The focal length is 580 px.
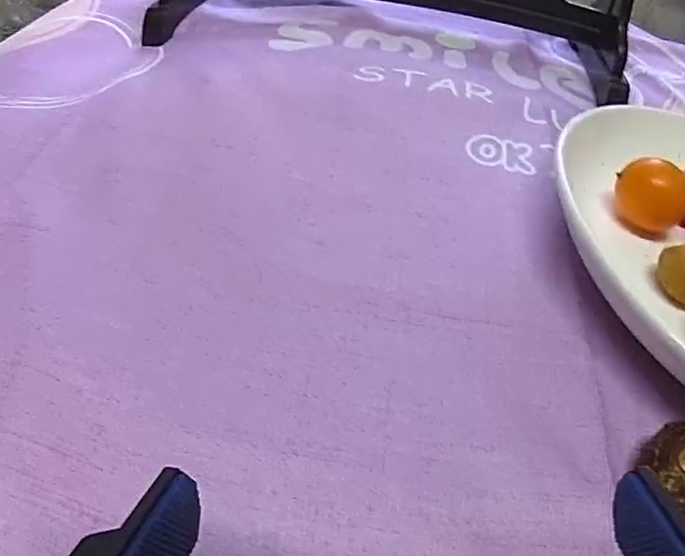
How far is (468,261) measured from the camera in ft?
0.791

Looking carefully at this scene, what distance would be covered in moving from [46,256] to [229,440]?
11.7 centimetres

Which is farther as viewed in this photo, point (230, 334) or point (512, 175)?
point (512, 175)

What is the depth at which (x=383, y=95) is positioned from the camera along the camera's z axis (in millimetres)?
330

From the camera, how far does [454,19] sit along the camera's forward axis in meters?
0.446

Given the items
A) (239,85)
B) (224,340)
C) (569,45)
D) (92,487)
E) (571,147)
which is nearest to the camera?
(92,487)

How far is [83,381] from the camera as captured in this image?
0.183 meters

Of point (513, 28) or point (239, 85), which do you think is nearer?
point (239, 85)

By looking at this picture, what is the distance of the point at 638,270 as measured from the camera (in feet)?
0.788

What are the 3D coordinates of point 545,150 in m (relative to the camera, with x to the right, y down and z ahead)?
(0.116, -0.076, 0.313)

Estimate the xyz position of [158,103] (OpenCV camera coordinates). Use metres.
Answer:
(-0.106, -0.100, 0.309)

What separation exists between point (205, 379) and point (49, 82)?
9.76 inches

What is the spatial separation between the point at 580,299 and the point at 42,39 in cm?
39.4

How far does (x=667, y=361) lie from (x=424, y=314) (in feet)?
0.309

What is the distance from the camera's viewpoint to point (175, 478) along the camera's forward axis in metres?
0.108

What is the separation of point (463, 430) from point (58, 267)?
0.170 m

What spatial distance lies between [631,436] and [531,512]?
0.174 feet

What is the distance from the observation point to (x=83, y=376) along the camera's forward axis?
7.24 inches

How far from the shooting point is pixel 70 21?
381 millimetres

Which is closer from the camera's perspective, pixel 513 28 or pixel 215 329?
pixel 215 329

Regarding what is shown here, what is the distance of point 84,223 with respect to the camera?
0.236 meters

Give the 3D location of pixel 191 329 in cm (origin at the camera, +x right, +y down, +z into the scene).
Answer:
(-5.5, 1.8, 20.3)

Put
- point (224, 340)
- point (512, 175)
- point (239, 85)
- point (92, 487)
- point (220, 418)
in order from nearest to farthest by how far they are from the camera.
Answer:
point (92, 487) → point (220, 418) → point (224, 340) → point (512, 175) → point (239, 85)
